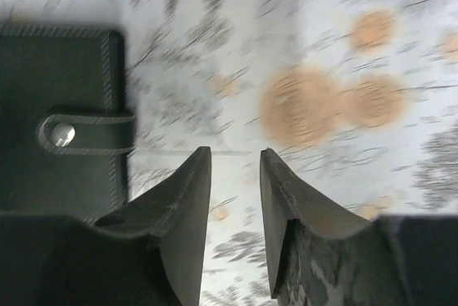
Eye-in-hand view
<question>How far is the wallet near column 46, row 70 from where the picture was taken? (Unit: centimetres)</question>
<answer>17.1</answer>
<question>What's the left-right separation from the fingertips to the wallet near column 46, row 70? (Unit: centimetres)</question>
<answer>9.2 to the left</answer>
